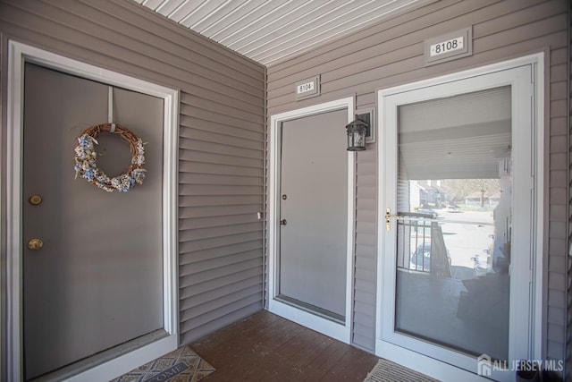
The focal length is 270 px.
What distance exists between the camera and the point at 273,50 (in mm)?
2803

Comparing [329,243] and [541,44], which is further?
[329,243]

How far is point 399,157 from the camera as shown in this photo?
88.0 inches

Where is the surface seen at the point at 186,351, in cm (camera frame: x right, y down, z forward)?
(-85, 137, 234)

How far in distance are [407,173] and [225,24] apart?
1.99 m

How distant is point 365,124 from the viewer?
2287 mm

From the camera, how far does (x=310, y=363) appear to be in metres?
2.20

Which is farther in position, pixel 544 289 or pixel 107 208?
pixel 107 208

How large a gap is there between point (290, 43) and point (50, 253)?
2583 mm

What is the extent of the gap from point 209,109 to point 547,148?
255cm

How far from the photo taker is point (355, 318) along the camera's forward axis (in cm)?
243

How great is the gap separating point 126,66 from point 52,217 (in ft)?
3.91

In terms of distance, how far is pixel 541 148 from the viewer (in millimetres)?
1644

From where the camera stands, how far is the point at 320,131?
278 cm

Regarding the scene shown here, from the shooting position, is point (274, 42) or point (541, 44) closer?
point (541, 44)

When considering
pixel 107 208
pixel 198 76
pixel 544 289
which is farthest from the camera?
pixel 198 76

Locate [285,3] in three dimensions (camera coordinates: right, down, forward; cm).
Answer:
(0, -145, 211)

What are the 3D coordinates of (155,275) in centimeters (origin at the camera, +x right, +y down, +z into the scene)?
(-111, 72, 231)

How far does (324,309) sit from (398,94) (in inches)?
82.7

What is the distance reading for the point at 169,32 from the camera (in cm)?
230

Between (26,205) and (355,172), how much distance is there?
236 centimetres

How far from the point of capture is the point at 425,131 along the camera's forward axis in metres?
2.13

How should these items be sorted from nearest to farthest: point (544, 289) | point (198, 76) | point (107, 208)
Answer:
point (544, 289)
point (107, 208)
point (198, 76)
